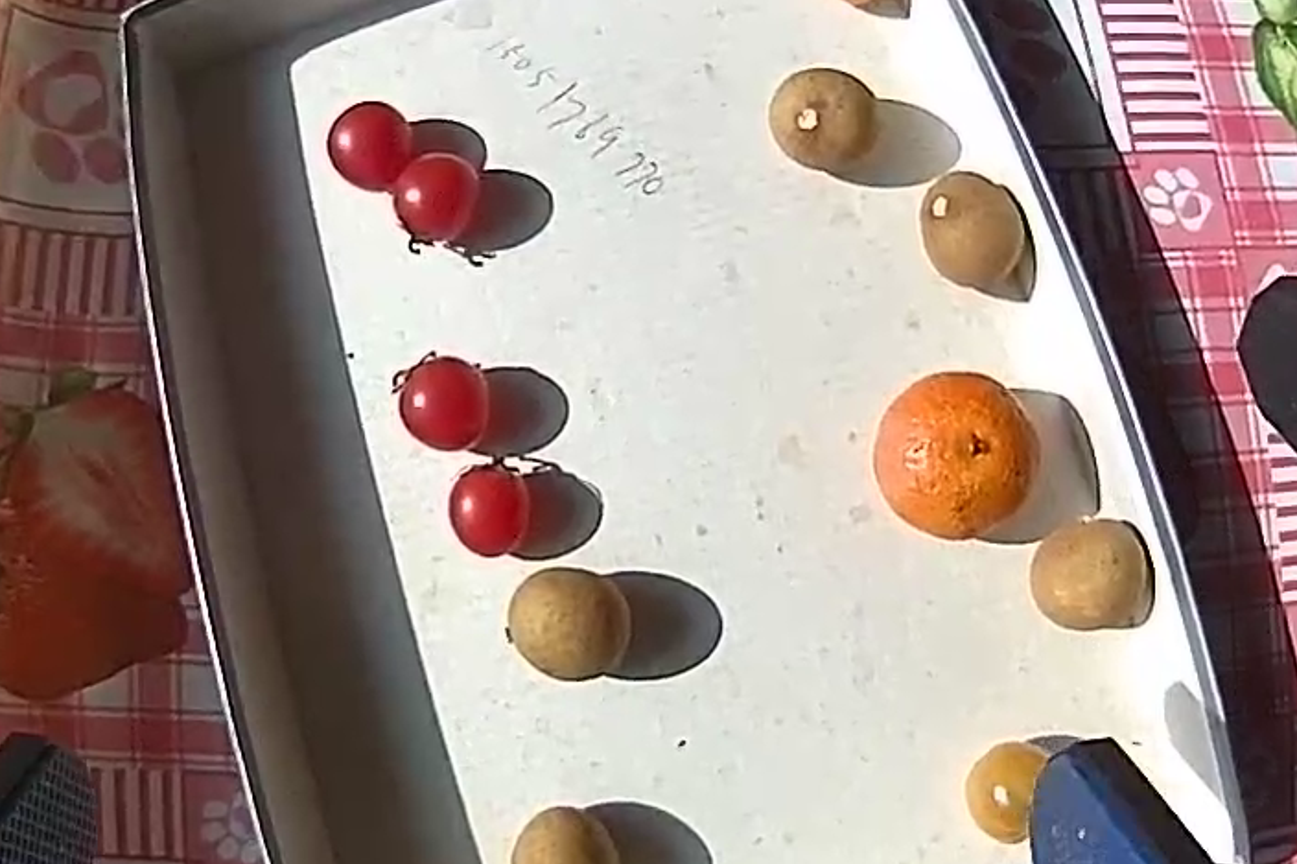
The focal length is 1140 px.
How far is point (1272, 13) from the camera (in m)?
0.273
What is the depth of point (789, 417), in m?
0.266
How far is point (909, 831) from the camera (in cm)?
24.3
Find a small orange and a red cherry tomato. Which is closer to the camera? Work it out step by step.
Small orange: pixel (951, 444), depth ≈ 23.1 cm
Red cherry tomato: pixel (439, 395), depth ≈ 26.1 cm
Depths: 23.1 < 26.1
Closer to the camera: small orange
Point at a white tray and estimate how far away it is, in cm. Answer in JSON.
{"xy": [726, 312], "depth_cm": 27.4}
